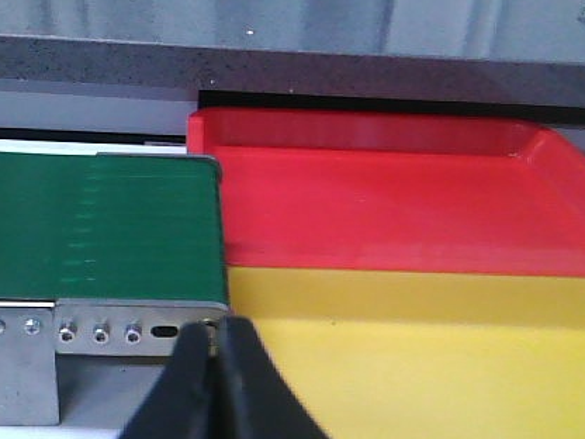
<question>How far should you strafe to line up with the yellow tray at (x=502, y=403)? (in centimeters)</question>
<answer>Right: 14.3 cm.</answer>
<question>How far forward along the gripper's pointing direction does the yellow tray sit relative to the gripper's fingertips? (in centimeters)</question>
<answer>About 19.9 cm.</answer>
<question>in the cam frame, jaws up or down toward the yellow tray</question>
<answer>Down.</answer>
